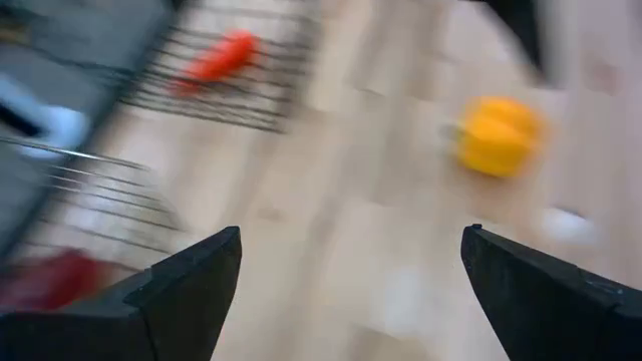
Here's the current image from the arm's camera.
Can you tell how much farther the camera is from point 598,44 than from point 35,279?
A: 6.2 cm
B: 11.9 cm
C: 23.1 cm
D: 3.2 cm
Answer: B: 11.9 cm
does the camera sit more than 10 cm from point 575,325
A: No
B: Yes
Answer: A: No
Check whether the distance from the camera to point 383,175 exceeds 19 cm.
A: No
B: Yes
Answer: B: Yes
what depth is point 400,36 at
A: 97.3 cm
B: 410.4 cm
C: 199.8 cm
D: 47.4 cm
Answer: D: 47.4 cm
